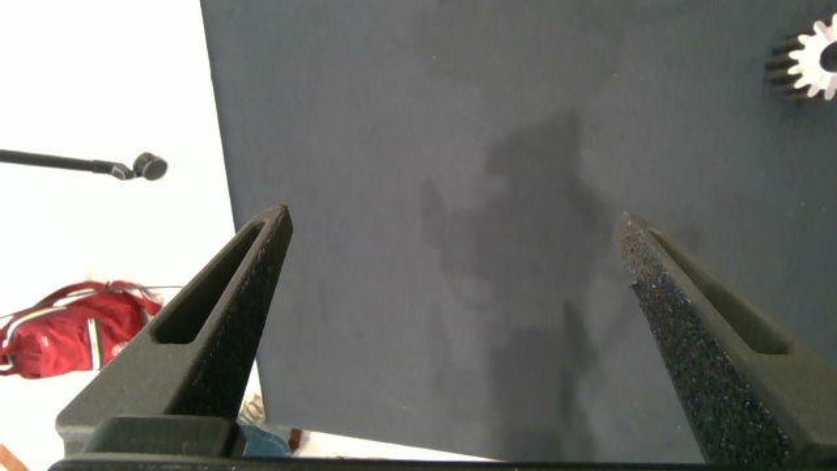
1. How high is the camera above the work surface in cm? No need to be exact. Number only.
31
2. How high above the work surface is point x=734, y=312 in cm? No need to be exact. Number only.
21
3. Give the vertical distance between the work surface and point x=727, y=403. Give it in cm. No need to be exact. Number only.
23
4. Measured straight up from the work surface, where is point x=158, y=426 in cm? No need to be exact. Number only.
27
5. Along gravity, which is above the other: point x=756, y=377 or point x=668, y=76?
point x=756, y=377
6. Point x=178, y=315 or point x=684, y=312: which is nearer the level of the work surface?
point x=684, y=312
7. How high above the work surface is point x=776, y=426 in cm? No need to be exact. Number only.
24
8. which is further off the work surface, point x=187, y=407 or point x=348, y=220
point x=187, y=407
